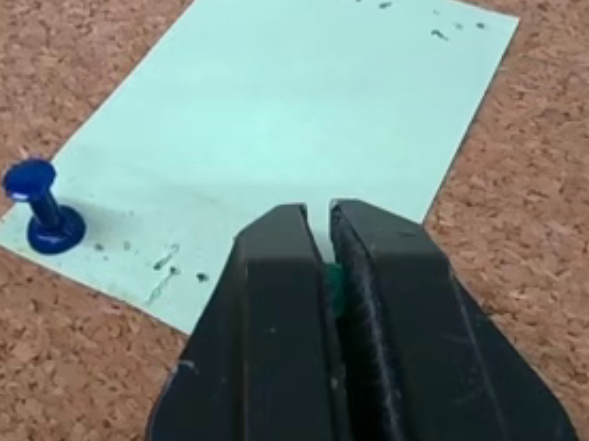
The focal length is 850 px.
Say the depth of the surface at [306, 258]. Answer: 8.4 centimeters
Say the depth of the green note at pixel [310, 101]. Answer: 12.5 centimeters
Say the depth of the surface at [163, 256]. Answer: 10.8 centimeters
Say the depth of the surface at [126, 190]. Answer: 11.4 centimeters
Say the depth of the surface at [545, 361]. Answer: 10.2 centimeters
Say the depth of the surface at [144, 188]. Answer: 11.5 centimeters
